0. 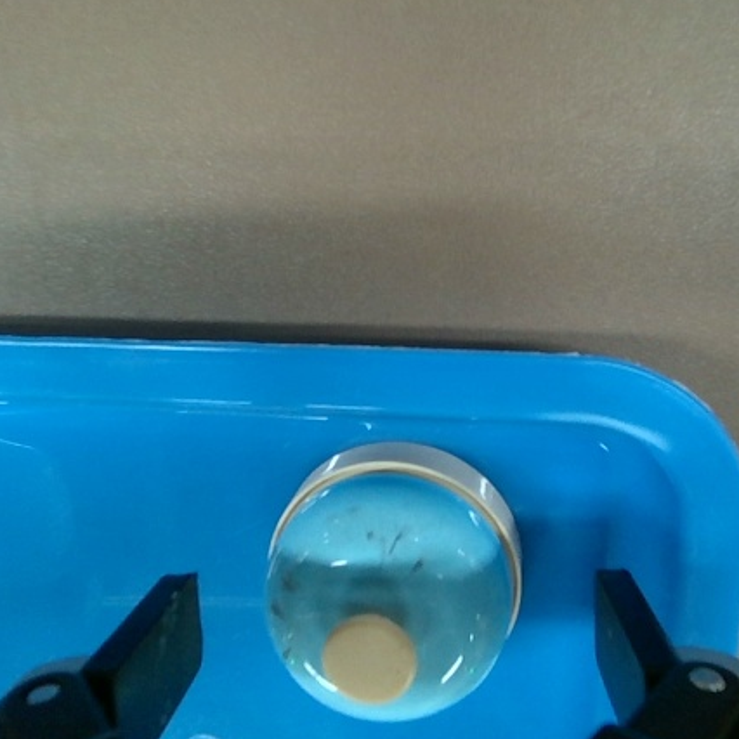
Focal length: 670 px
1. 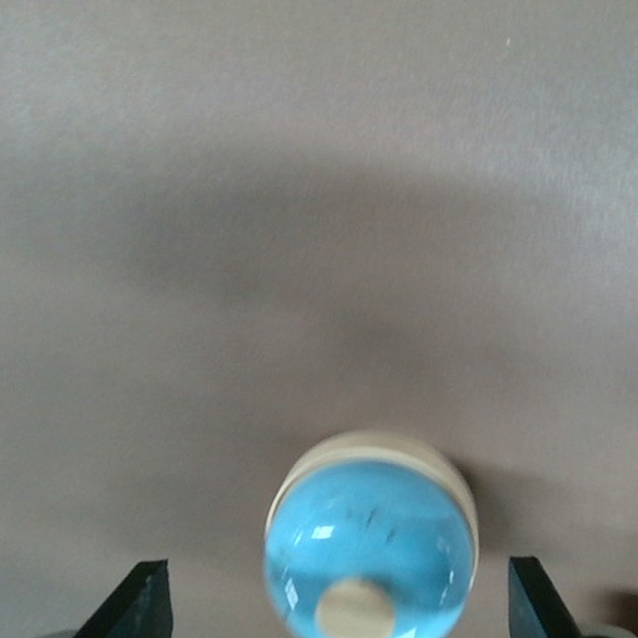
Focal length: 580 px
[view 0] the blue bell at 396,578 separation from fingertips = 2.7 centimetres
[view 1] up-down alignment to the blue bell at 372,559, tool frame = 1.4 centimetres up
